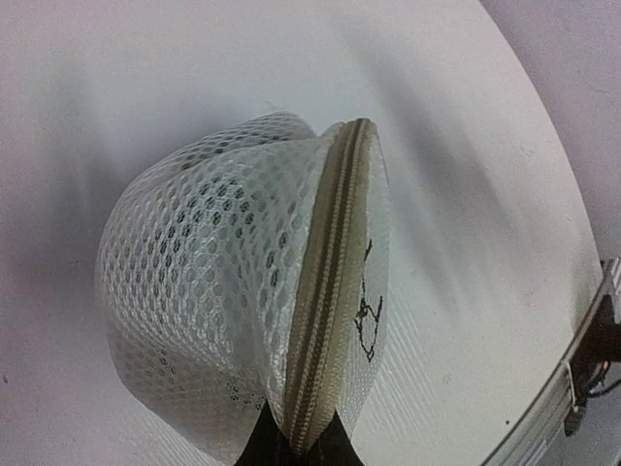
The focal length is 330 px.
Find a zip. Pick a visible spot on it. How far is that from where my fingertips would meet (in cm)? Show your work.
Where the fingertips would meet: pixel (299, 398), depth ≈ 9.3 cm
Zip: pixel (331, 277), depth ≈ 6.4 cm
Ahead = object depth - fingertip depth = 6.4 - 9.3 = -2.9 cm
Right of the fingertips ≈ 0.7 cm
Down from the fingertips ≈ -4.3 cm
Distance = sqrt(ahead^2 + right^2 + down^2) = sqrt((-2.9)^2 + 0.7^2 + (-4.3)^2) = 5.2 cm
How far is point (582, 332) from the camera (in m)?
0.366
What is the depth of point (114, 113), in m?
0.212
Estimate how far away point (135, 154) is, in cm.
21.3
